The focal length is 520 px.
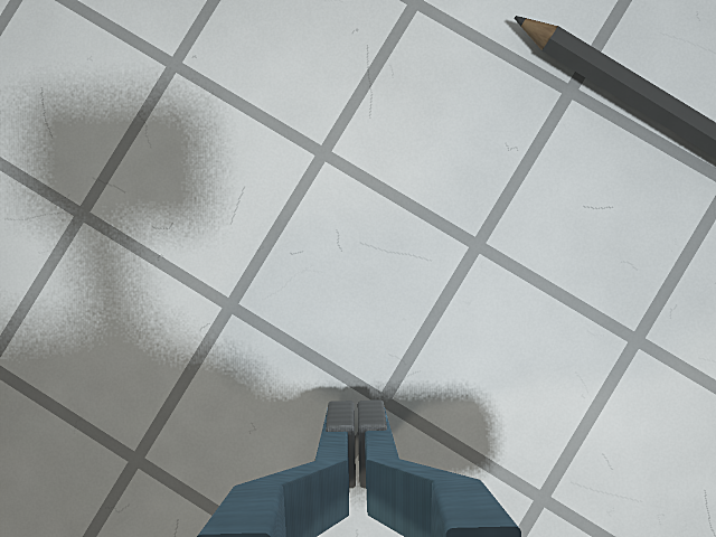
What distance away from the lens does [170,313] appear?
163mm

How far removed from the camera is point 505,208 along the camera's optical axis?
0.160m

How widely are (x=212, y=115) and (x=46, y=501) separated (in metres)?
0.131

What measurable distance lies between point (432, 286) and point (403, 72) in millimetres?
68

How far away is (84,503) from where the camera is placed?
161 millimetres

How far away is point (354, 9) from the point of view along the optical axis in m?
0.164

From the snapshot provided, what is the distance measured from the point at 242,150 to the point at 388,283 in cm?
6.2

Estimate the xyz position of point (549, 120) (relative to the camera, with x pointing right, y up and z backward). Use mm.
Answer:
(60, 46, -161)

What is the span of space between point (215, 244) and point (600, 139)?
0.407ft

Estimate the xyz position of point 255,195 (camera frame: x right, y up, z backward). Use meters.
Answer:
(-0.032, 0.023, -0.163)

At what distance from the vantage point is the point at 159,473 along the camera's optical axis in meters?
0.161

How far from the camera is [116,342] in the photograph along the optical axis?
6.41 inches

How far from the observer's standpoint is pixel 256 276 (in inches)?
6.38

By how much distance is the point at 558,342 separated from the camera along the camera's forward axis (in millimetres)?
158

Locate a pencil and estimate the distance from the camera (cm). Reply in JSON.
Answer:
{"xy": [623, 83], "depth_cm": 15.2}
